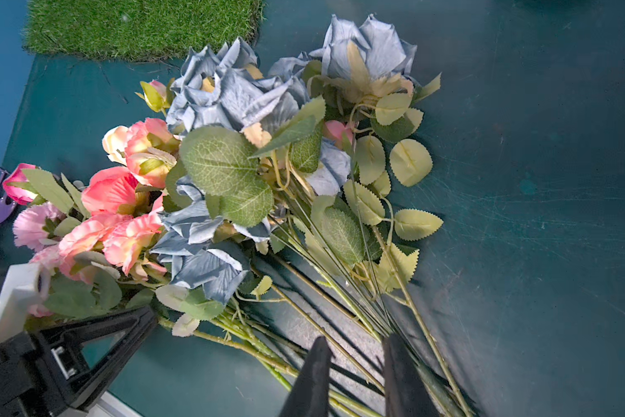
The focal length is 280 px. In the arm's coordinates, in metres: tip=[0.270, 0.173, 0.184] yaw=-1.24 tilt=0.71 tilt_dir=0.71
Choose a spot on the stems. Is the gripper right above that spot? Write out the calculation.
Stems: at (384, 316)
Going straight down, the gripper lands at: (405, 295)
Error right in the image ≈ -0.020 m
Error up in the image ≈ -0.018 m
Image right, in the arm's axes = (cos(yaw), sin(yaw)) = (cos(-1.24), sin(-1.24)) = (0.325, -0.946)
Image up, in the arm's axes = (-sin(yaw), cos(yaw)) = (0.946, 0.325)
Move = error right × image right + error up × image up = -0.020 × (0.325, -0.946) + (-0.018) × (0.946, 0.325) = (-0.024, 0.013) m
Target = tip + move = (0.270, 0.173) + (-0.024, 0.013) = (0.246, 0.186) m
Length of the move = √((-0.024)² + 0.013²) = 0.027 m
Lined up (within 0.02 m)? 0.027 ≥ 0.02, so no
